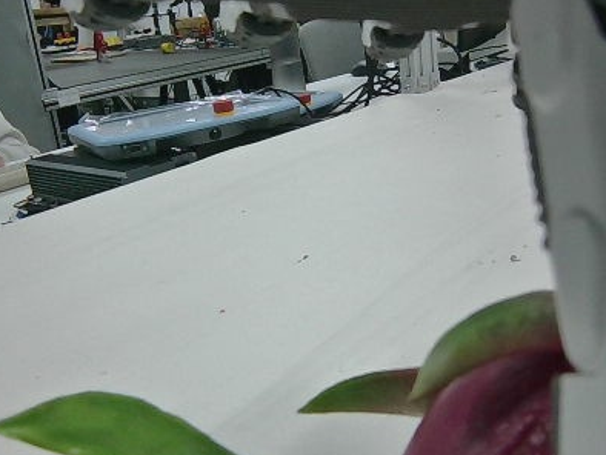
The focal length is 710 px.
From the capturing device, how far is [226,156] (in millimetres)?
807

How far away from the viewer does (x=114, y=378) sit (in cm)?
36.8

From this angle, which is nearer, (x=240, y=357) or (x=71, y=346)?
(x=240, y=357)

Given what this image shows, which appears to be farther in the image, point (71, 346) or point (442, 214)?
point (442, 214)

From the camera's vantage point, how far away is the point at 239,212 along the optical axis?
604mm

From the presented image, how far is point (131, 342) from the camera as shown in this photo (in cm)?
40.5

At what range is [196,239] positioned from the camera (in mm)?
554

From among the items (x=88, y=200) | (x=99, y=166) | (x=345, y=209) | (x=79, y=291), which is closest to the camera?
(x=79, y=291)

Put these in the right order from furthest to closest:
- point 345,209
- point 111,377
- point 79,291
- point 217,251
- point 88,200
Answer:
point 88,200
point 345,209
point 217,251
point 79,291
point 111,377

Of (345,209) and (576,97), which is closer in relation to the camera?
(576,97)

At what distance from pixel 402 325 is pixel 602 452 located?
0.309m

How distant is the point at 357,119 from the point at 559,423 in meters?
0.857

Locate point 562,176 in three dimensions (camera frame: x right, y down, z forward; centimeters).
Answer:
(2.8, -0.6, 7.6)

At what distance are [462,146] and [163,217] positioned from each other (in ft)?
1.033

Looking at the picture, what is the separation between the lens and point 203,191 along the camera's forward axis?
0.679 m

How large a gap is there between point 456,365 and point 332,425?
169mm

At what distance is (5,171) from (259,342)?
0.905 m

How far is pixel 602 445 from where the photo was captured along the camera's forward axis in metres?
0.076

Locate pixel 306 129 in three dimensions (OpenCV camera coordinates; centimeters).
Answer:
(0.5, -12.4, 89.7)

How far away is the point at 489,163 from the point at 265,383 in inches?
15.48

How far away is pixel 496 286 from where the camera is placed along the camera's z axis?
41.4cm

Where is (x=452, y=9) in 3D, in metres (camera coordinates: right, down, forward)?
(0.021, -0.030, 0.097)

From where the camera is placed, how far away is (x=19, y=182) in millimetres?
1145
